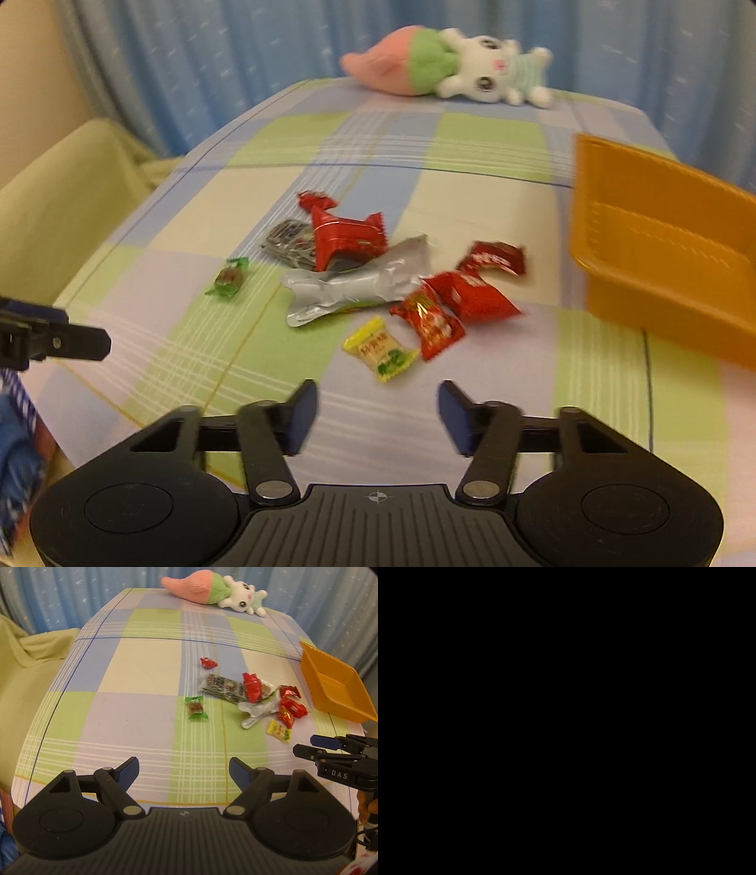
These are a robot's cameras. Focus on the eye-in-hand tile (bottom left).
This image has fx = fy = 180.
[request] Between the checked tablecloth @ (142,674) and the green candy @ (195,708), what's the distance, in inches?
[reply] 5
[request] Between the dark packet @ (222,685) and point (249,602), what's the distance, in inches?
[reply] 17
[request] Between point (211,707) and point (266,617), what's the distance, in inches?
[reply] 21
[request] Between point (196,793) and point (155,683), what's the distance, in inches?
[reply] 8
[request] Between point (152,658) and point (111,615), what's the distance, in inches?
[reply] 11
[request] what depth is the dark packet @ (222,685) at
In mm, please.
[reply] 297
